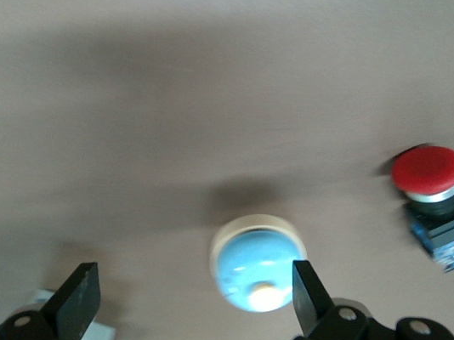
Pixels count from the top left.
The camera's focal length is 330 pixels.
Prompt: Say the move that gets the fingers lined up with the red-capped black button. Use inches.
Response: right: 5.2 inches, up: 1.7 inches

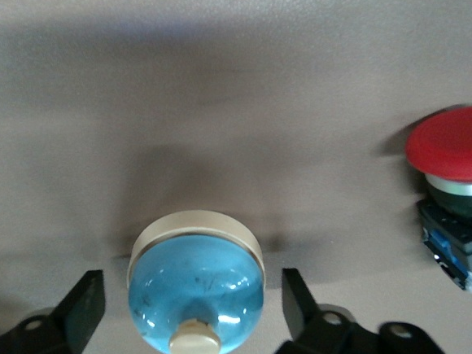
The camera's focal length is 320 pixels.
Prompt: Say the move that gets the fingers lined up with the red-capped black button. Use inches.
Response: right: 3.4 inches, up: 2.8 inches

